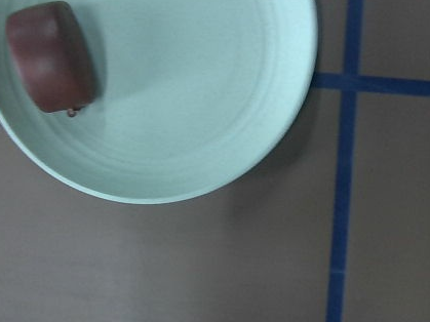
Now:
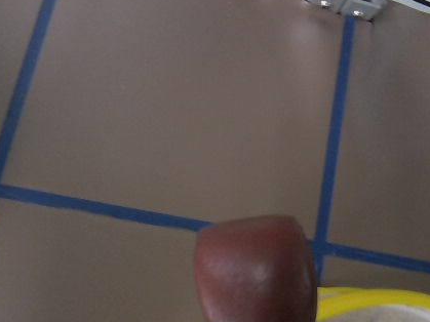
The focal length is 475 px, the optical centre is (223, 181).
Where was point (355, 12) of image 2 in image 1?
out of view
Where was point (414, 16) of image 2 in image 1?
out of view
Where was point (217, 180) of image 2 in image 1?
out of view
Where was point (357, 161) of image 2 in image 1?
out of view
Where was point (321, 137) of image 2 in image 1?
out of view
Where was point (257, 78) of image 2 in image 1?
out of view
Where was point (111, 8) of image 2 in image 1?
out of view
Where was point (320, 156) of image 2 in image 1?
out of view
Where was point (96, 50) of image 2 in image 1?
out of view
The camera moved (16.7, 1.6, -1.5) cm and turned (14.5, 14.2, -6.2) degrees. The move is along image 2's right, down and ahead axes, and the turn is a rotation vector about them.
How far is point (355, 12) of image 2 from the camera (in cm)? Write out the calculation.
Match in image 1: out of view, so can't triangulate
Depth ≈ 41.9 cm
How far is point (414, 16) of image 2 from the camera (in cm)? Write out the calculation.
Match in image 1: out of view, so can't triangulate
Depth ≈ 43.9 cm
